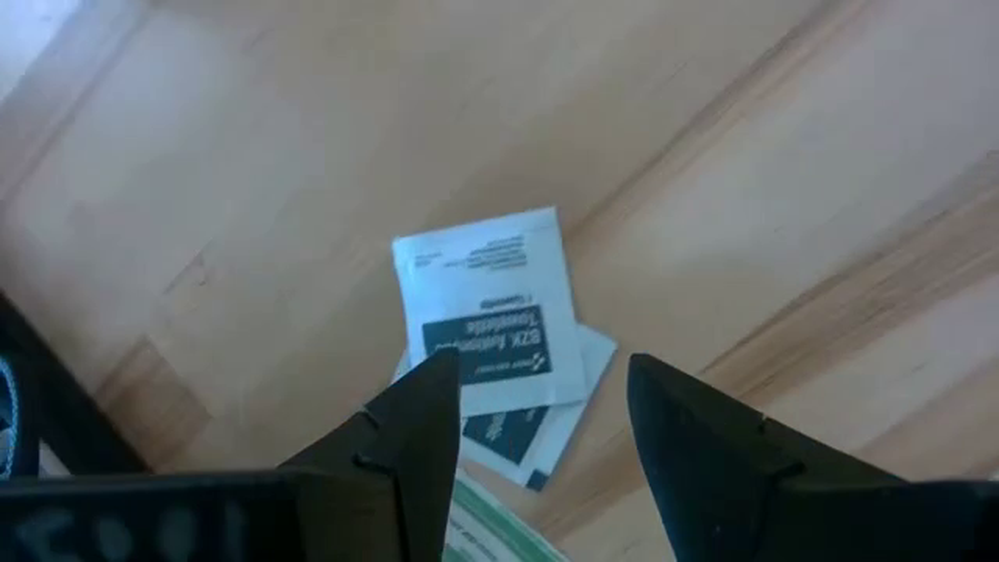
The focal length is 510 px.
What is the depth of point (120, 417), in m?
0.181
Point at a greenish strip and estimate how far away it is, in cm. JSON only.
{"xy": [501, 522], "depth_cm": 16.0}
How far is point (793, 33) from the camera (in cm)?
13.1
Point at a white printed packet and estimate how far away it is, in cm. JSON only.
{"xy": [479, 270], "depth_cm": 15.2}
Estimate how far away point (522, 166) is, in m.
0.147
